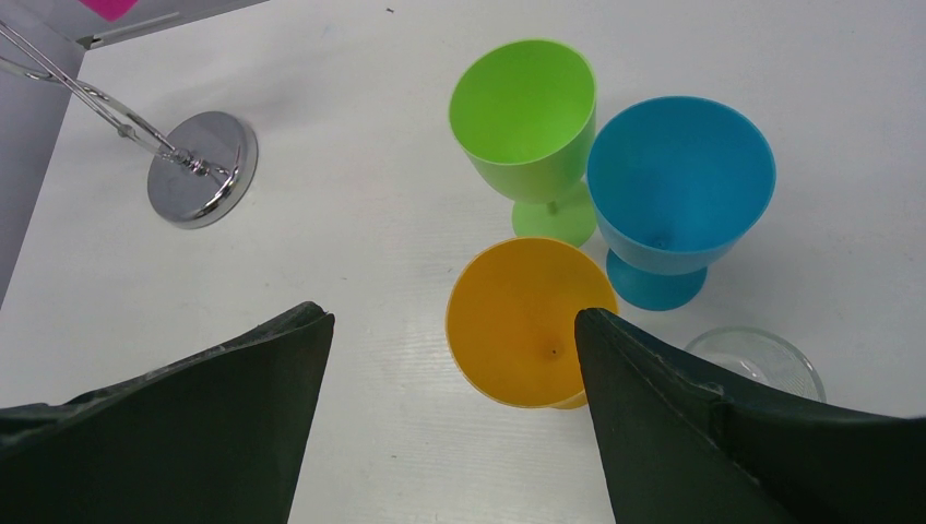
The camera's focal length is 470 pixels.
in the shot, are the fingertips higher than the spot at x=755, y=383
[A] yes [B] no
[A]
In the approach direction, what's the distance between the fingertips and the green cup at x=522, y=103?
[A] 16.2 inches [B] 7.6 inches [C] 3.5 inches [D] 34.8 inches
[B]
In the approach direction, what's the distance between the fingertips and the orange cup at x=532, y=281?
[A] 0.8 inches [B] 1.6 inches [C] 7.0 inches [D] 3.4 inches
[D]
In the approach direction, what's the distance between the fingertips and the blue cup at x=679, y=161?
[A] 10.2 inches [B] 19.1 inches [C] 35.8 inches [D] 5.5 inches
[D]
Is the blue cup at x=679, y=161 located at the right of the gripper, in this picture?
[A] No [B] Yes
[B]
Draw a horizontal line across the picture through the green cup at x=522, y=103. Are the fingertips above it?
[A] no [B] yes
[A]
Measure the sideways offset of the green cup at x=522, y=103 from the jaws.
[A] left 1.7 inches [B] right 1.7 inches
[B]
